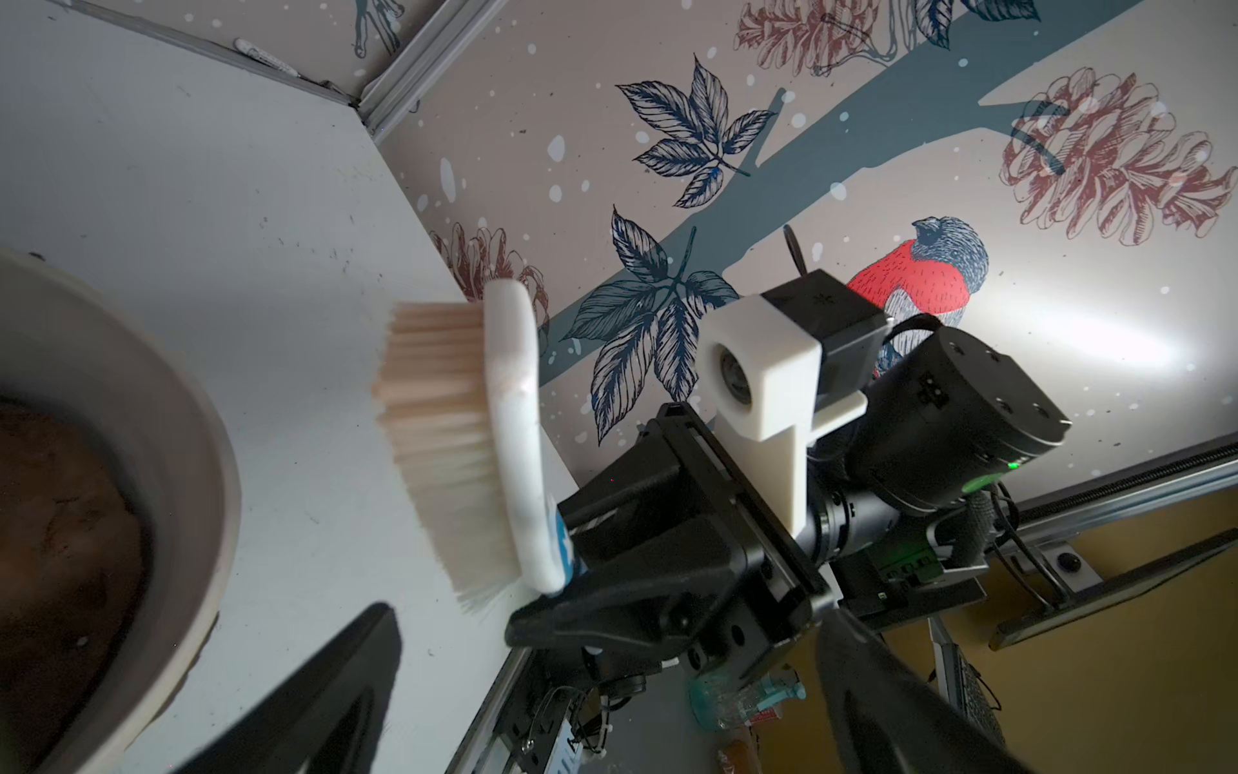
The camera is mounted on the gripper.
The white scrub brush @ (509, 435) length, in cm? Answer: Estimated 7 cm.
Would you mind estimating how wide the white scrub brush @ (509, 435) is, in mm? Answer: It's about 29 mm across.
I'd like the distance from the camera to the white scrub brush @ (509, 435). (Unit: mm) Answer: Depth: 81 mm.
